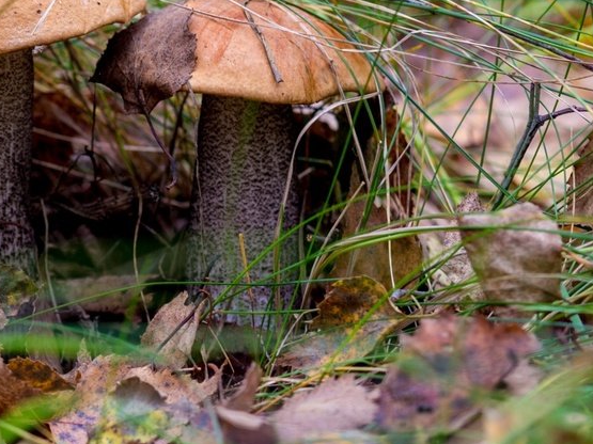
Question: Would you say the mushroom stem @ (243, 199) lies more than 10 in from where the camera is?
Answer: Yep

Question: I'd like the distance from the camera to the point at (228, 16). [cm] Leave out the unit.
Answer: 41.0

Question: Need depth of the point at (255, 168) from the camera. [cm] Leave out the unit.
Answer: 44.4

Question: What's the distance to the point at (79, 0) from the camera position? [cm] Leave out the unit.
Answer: 39.7

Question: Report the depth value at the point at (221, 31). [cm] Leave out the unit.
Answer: 40.6

